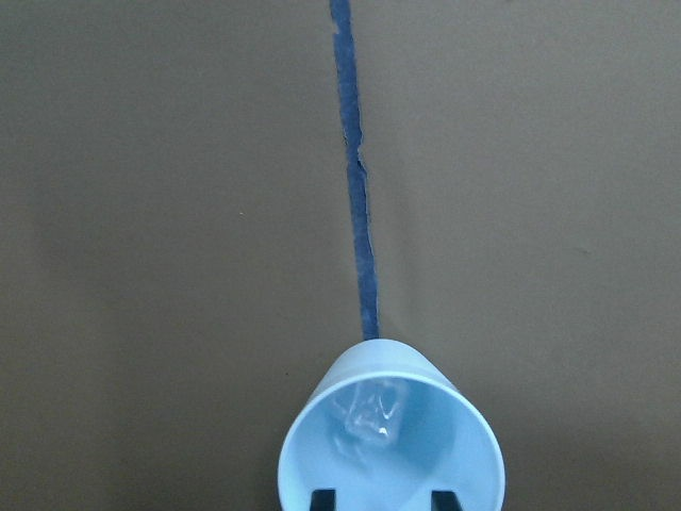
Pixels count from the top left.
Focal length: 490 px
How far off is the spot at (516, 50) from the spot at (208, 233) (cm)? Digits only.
17.3
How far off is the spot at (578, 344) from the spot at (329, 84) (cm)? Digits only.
17.7
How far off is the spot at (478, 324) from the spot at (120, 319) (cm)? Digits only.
18.1
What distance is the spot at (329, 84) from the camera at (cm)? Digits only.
23.7
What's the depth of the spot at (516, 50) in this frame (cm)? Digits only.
23.2
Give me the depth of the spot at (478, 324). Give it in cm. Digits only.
24.5
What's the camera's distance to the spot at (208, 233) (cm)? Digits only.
24.6
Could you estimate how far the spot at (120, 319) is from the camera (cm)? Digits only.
25.1
